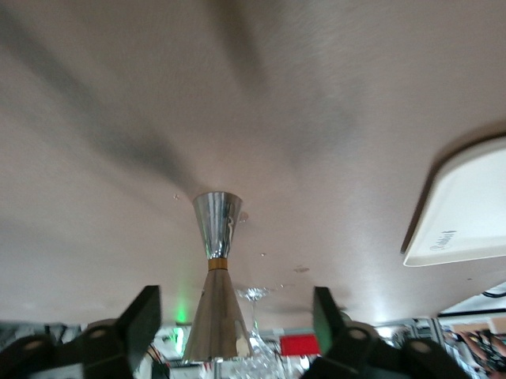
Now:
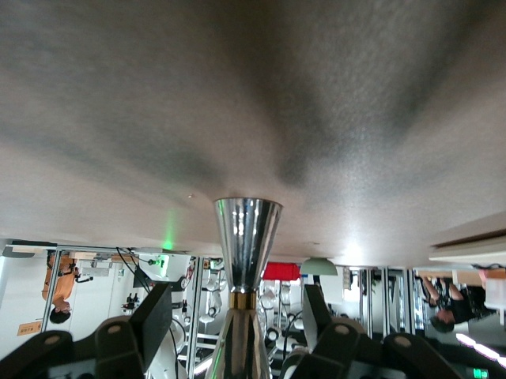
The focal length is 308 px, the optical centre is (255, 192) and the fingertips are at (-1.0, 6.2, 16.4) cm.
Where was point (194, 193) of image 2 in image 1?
[176, 193]
